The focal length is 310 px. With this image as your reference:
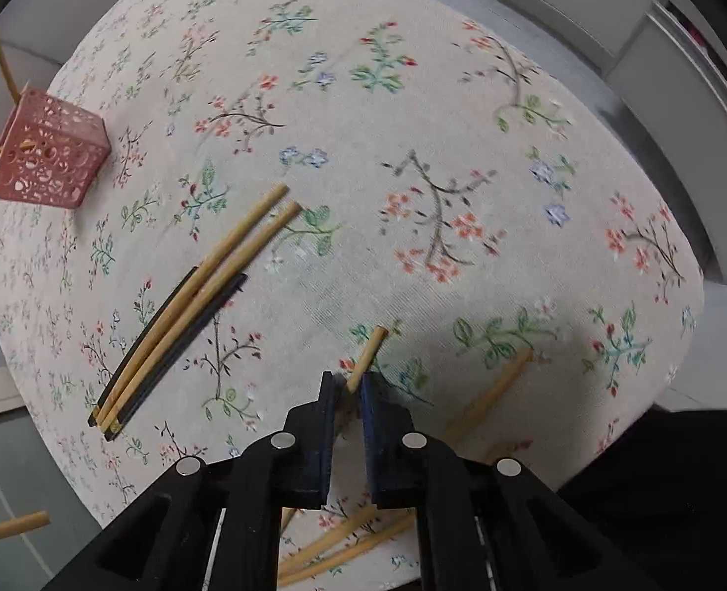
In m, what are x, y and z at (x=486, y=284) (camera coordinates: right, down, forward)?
(0.047, -0.004, 0.112)

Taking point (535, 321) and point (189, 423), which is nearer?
point (535, 321)

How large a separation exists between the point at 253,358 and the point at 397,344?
0.216ft

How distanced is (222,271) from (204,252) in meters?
0.017

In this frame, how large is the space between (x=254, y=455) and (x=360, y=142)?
12.2 centimetres

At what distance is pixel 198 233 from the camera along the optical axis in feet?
0.450

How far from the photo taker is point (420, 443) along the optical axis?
70 mm

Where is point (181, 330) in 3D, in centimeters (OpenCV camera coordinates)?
(-9.5, 1.7, 13.9)

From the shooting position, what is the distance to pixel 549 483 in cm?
10.4

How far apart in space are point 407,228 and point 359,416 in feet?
0.262

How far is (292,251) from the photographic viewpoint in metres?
0.127

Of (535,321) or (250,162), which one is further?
(250,162)

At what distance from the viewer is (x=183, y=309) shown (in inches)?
5.45

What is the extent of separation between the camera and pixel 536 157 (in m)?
0.105

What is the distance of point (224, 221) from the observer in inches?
5.27

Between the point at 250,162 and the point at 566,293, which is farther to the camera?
the point at 250,162

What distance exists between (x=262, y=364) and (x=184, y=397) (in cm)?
5.9

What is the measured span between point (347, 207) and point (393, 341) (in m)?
0.057

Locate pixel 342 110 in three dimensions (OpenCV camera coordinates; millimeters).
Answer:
(-9, -84, 121)

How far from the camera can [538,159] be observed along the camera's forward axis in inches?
4.11

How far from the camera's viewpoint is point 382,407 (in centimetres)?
8.9
